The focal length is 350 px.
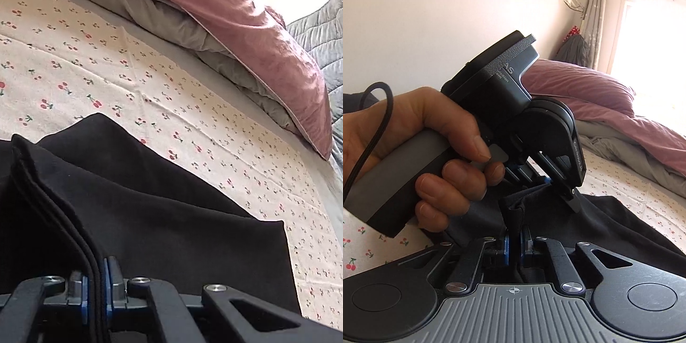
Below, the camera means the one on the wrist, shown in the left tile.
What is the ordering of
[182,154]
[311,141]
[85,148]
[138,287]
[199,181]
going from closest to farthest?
[138,287], [85,148], [199,181], [182,154], [311,141]

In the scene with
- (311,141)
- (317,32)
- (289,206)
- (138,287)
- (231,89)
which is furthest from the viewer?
(317,32)

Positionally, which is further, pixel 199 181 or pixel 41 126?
pixel 199 181

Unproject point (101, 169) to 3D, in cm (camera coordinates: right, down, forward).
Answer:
(-5.1, -0.2, 24.9)

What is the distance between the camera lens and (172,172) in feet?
1.000

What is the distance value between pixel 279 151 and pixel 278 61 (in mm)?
214

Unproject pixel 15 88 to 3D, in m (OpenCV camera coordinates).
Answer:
(-0.126, -0.070, 0.258)

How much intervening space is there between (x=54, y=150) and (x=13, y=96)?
7.1cm

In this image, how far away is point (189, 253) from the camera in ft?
0.804

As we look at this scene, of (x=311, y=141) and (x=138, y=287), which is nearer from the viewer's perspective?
(x=138, y=287)

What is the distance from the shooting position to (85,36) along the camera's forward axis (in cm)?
40.8

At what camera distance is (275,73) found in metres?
0.762

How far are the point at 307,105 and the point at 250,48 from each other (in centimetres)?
29.4

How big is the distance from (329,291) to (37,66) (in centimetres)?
52.8

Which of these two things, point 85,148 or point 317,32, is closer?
point 85,148

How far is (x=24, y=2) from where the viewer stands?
1.170ft

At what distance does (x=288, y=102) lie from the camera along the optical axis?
840mm

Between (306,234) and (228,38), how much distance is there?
15.50 inches

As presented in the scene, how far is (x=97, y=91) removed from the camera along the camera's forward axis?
341 millimetres

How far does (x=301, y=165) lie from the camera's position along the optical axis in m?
0.795

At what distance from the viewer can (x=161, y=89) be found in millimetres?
452

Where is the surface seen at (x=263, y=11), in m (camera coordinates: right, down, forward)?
(0.245, -0.391, 0.773)

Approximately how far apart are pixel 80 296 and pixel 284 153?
707 millimetres
